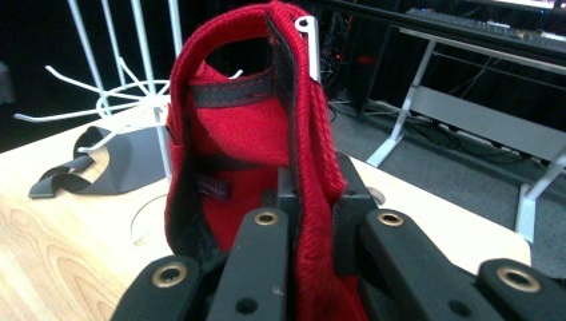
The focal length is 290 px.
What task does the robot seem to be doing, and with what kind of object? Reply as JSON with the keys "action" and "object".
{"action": "gripping and moving", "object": "red fabric cap with dark trim"}
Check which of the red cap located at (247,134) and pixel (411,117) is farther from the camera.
pixel (411,117)
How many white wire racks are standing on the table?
One rack
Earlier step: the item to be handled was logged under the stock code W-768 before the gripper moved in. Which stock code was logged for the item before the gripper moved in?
W-768
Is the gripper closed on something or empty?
The gripper is closed on a red fabric item.
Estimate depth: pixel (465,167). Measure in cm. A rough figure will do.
approximately 172 cm
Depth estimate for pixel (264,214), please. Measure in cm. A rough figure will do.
approximately 8 cm
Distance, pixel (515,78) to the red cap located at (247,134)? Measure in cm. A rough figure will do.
approximately 207 cm
